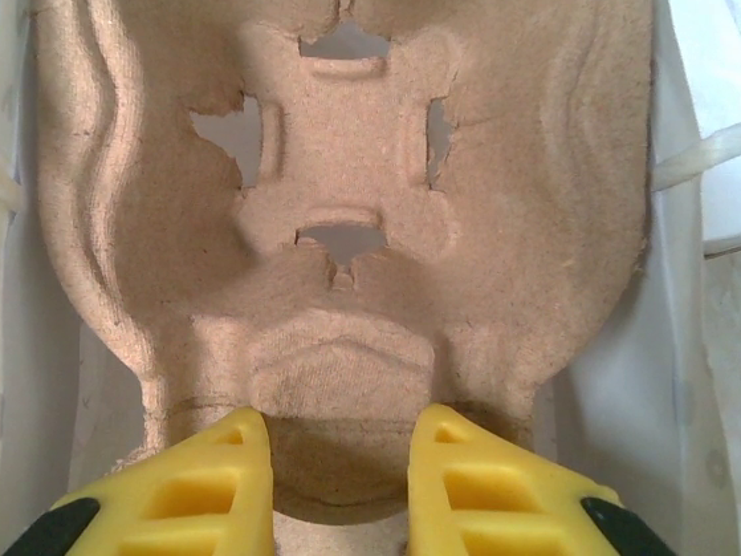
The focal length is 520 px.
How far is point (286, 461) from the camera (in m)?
0.076
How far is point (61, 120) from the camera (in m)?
0.083
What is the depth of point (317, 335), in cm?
8.9
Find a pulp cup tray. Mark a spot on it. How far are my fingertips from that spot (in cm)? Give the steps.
Where the fingertips would meet: at (341, 440), depth ≈ 9.3 cm
Pulp cup tray: at (338, 185), depth ≈ 12.8 cm
Ahead = object depth - fingertip depth = 12.8 - 9.3 = 3.5 cm
Right of the fingertips ≈ -0.1 cm
Down from the fingertips ≈ -4.9 cm
Total distance = sqrt(ahead^2 + right^2 + down^2) = sqrt(3.5^2 + (-0.1)^2 + (-4.9)^2) = 6.0 cm
